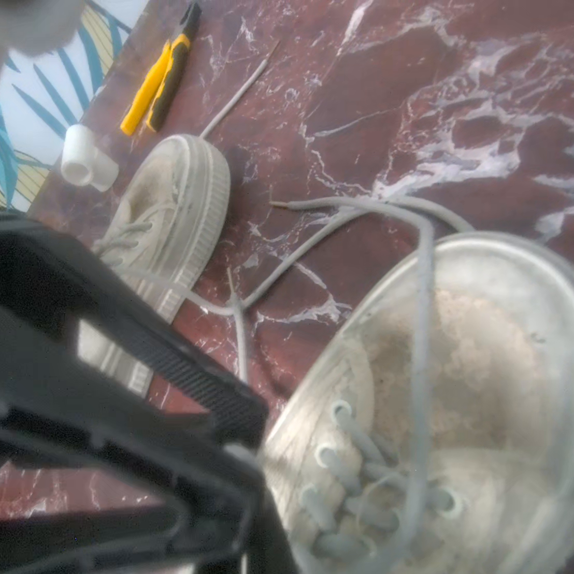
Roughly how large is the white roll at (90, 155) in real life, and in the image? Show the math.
Actual size: about 5.4 cm
Opposite edges: (84, 185), (95, 138)
Size in pixels = sqrt((95 - 84)^2 + (185 - 138)^2) = 48 px
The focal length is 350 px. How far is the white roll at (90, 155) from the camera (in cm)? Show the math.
Distance = focal length * actual size / size in pixels = 350 * 5.4 / 48 = 39.4 cm
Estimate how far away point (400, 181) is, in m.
0.209
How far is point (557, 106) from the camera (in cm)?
17.4
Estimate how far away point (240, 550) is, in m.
0.070
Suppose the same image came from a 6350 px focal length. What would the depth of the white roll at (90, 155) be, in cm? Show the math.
Distance = focal length * actual size / size in pixels = 6350 * 5.4 / 48 = 714.4 cm
